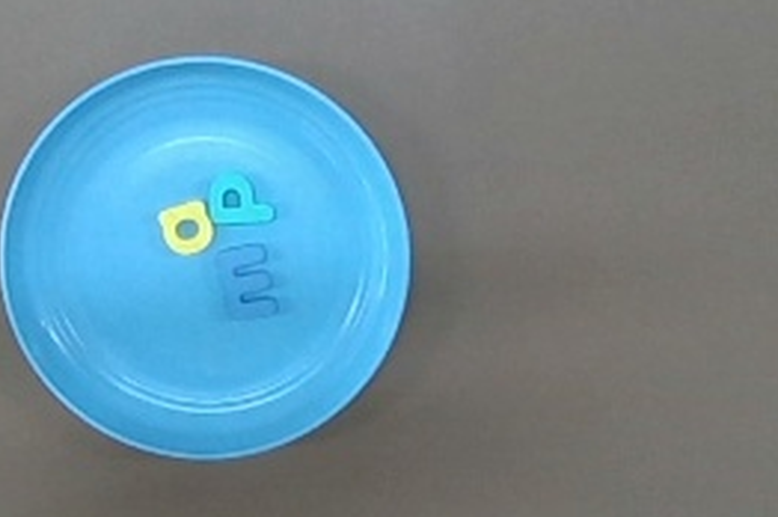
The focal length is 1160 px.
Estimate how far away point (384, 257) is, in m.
0.556
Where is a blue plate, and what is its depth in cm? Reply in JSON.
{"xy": [206, 262], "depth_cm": 57.0}
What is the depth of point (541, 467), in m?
0.596
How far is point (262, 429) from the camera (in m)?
0.570
